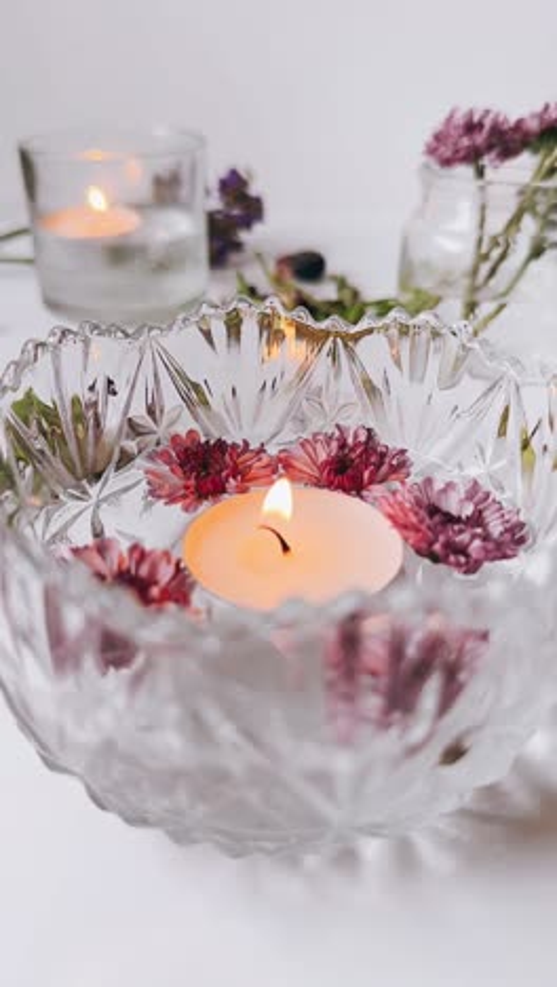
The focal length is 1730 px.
Hey, how wide's the small glass votive holder? Reply in plain English. About 7.0 cm across.
will need to grip the blue-purple flower near (233, 216), how wide is it
Reply in plain English. 2.2 cm or so.
Say how far the green stem near (477, 243) is from the small glass votive holder near (119, 222). Reply in plain English. Somewhere around 14.5 cm.
